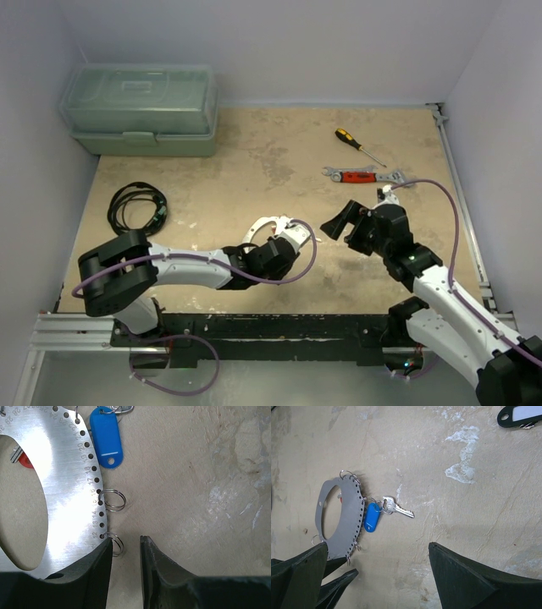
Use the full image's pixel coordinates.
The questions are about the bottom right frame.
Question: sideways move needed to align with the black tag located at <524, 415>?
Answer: right: 124 millimeters

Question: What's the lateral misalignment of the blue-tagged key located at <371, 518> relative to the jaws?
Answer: left: 11 millimeters

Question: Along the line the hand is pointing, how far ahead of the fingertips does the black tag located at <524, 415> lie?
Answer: 82 millimeters

